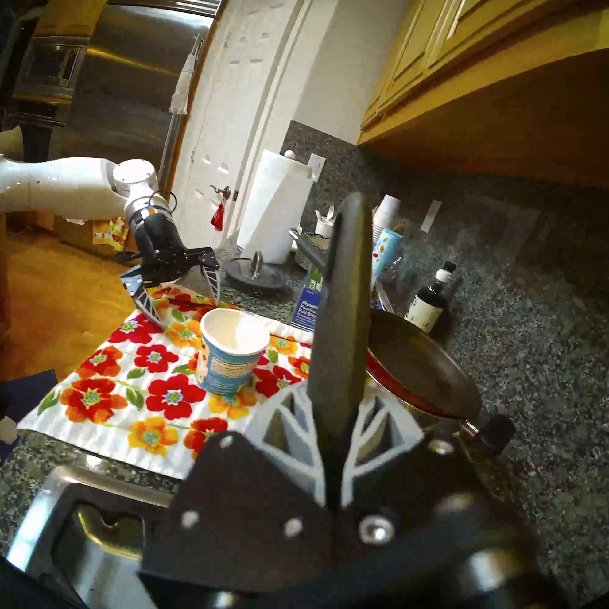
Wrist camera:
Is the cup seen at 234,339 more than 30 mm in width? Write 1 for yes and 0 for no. 1
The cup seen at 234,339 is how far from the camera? 394 mm.
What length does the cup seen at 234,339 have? 113 mm.
